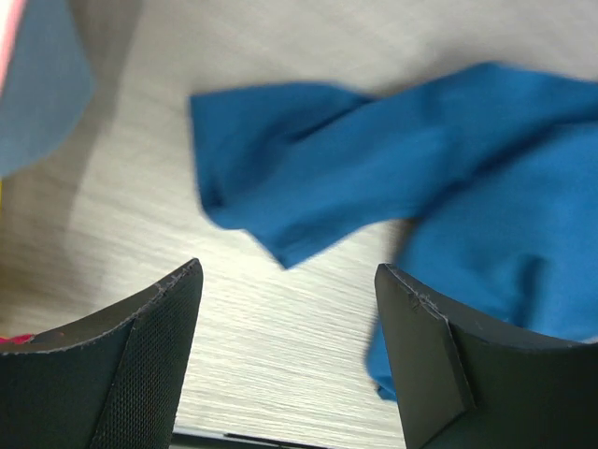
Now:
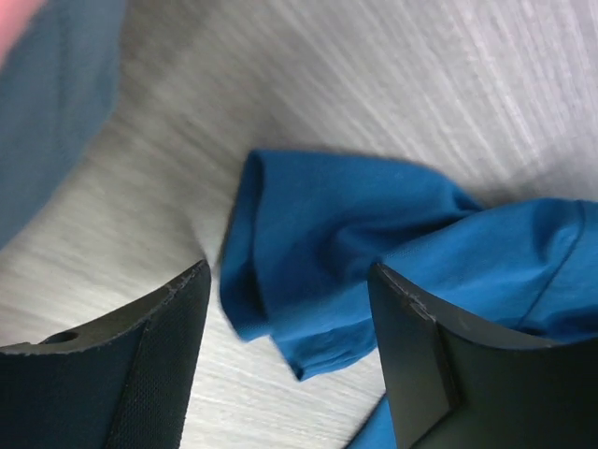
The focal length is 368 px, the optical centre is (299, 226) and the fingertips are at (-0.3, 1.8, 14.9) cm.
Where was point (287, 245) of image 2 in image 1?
[234, 155]
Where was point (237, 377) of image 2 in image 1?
[224, 271]
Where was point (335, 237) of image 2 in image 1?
[266, 146]
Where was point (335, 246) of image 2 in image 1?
[268, 151]
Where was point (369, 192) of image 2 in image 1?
[282, 105]
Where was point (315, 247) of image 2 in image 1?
[255, 152]
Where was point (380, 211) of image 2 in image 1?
[294, 117]
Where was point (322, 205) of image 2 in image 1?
[250, 125]
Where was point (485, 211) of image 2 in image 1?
[374, 102]
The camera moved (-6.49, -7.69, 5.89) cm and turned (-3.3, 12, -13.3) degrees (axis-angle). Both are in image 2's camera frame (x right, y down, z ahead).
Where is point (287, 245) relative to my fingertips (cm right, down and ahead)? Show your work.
In image 1: (234, 155)
Lens distortion: small
Without the rotation = (234, 155) rotated by (3.3, -12, 13.3) degrees = (172, 105)
Parallax in y = 105 - 245 = -140 px
Pixels from centre = 105 - 226 = -121 px
Depth = (focal length * move down - pixels from centre * move ahead) / parallax = (368 * (-7.69) - (-121) * 5.89) / (-140) = (-2829.92 - (-712.69)) / (-140) = -2117.23 / (-140) = 15.1 cm
Right of the camera = (x - centre x) * depth / focal length = (287 - 299) * 15.1 / 368 = -0.5 cm
Down from the camera = (y - centre y) * depth / focal length = (245 - 226) * 15.1 / 368 = 0.8 cm
From the fingertips = (right, down, depth) - fingertips = (-0.5, 0.8, 15.1) - (-0.3, 1.8, 14.9) = (-0.2, -1.0, 0.2) cm
If I closed now, would that point be between the fingertips? maybe
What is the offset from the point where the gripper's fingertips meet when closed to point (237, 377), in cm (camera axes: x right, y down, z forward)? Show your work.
In image 1: (224, 271)
Lens distortion: small
Without the rotation = (224, 271) rotated by (3.3, -12, 13.3) degrees = (133, 223)
Parallax in y = 223 - 377 = -154 px
Pixels from centre = 223 - 226 = -3 px
Depth = (focal length * move down - pixels from centre * move ahead) / parallax = (368 * (-7.69) - (-3) * 5.89) / (-154) = (-2829.92 - (-17.67)) / (-154) = -2812.25 / (-154) = 18.3 cm
Right of the camera = (x - centre x) * depth / focal length = (237 - 299) * 18.3 / 368 = -3.1 cm
Down from the camera = (y - centre y) * depth / focal length = (377 - 226) * 18.3 / 368 = 7.5 cm
From the fingertips = (right, down, depth) - fingertips = (-3.1, 7.5, 18.3) - (-0.3, 1.8, 14.9) = (-2.8, 5.7, 3.4) cm
If I closed now, would that point be between the fingertips? no
